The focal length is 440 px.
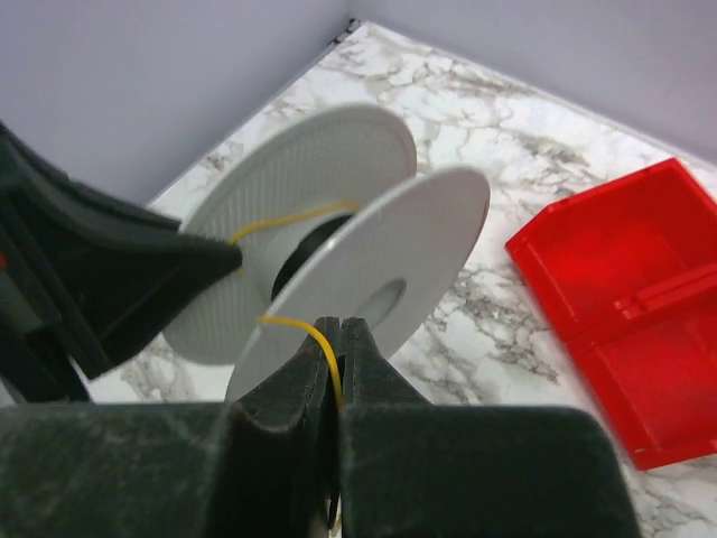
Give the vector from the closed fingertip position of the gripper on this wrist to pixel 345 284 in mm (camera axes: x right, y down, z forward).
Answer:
(-1, -14, 50)

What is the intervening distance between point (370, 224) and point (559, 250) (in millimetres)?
379

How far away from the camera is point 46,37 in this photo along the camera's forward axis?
466mm

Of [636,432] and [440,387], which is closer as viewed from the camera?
[636,432]

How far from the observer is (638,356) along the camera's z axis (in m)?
0.43

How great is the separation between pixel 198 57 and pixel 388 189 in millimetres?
453

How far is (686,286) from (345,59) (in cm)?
56.4

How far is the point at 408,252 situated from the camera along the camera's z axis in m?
0.23

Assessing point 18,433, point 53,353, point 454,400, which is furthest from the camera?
point 454,400

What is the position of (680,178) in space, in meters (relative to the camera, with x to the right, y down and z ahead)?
(0.313, -0.091, 0.426)

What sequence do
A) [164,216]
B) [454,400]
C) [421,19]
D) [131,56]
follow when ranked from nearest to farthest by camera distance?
1. [164,216]
2. [454,400]
3. [131,56]
4. [421,19]

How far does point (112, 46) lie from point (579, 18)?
55.2cm

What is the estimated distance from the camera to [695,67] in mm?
463

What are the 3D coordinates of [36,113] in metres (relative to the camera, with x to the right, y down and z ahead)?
(-0.370, -0.179, 0.494)

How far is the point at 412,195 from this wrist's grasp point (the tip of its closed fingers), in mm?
74

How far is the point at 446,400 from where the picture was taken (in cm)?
44.2

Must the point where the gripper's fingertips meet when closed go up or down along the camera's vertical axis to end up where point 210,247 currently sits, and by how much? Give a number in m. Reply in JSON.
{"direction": "up", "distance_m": 0.031}

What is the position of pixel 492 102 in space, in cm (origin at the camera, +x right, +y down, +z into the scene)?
(18.3, -23.6, 61.1)

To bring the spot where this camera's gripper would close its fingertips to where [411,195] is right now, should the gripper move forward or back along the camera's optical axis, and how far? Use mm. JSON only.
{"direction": "forward", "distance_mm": 43}

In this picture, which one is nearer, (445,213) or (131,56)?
(445,213)

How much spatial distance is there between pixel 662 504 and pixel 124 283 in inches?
17.86

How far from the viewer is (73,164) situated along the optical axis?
552 millimetres

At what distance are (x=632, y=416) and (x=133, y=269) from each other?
399mm

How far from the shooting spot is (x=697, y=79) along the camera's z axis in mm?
470

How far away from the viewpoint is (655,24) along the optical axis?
1.502 feet

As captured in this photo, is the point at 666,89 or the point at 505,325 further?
the point at 666,89

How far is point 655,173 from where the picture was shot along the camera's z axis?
432 millimetres
